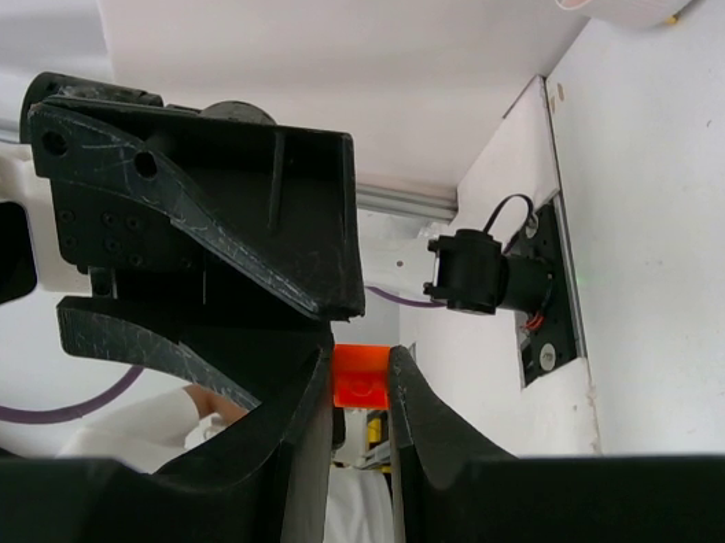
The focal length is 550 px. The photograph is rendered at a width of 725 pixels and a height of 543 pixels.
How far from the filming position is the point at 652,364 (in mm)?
439

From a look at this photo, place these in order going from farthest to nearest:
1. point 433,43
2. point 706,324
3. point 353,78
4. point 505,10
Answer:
point 353,78, point 433,43, point 505,10, point 706,324

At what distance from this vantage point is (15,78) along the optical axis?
0.83 meters

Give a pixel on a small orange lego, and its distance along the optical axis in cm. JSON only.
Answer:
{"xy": [361, 377], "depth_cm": 14.4}

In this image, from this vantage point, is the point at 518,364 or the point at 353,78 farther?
the point at 353,78

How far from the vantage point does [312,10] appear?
641 millimetres

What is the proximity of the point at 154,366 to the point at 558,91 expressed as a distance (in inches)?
24.39

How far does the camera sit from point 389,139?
2.792 feet

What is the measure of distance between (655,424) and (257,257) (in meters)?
0.41

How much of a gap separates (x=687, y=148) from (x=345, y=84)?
1.484 ft

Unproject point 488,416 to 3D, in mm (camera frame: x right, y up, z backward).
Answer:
(170, -195, -720)

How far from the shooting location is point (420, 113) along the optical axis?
2.611ft

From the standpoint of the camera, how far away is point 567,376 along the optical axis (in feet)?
1.82

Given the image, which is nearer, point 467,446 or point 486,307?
point 467,446

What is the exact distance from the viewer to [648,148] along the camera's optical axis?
19.15 inches

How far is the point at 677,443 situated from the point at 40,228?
43.8 cm

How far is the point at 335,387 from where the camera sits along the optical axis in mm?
146

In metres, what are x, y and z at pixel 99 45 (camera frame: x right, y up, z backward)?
(-0.364, 0.313, -0.768)
